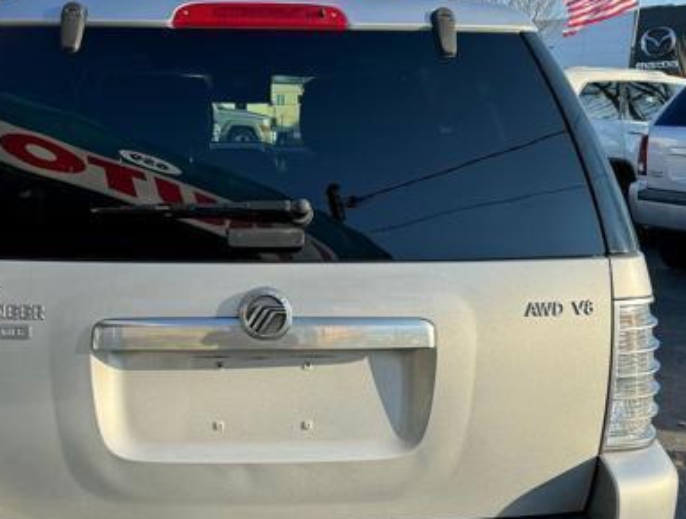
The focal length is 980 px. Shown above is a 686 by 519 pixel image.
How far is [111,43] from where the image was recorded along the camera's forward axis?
2620 mm

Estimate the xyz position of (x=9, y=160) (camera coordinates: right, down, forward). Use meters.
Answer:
(-0.84, -0.25, 2.43)

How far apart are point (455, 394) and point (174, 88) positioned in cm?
110

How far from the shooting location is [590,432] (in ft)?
8.53

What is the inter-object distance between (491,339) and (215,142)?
3.00 ft

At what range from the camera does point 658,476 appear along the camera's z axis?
261 centimetres

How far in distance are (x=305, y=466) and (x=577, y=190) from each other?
102 cm

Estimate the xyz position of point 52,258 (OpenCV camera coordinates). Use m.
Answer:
(-0.71, 0.00, 2.37)

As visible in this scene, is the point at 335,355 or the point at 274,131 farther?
the point at 274,131

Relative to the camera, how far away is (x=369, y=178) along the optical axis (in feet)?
8.38

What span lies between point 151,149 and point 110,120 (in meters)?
0.14

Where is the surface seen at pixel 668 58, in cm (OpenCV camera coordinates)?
(1364, -841, 4305)

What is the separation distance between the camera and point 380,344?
2448mm

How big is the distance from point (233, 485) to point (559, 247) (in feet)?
3.41

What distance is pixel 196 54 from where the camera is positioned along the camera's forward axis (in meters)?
2.66

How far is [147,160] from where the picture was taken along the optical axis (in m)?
2.50

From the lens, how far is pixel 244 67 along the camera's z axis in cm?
270

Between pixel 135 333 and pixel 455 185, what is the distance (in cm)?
91

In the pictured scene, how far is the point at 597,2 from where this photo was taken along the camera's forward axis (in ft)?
82.3

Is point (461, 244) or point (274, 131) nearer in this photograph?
point (461, 244)
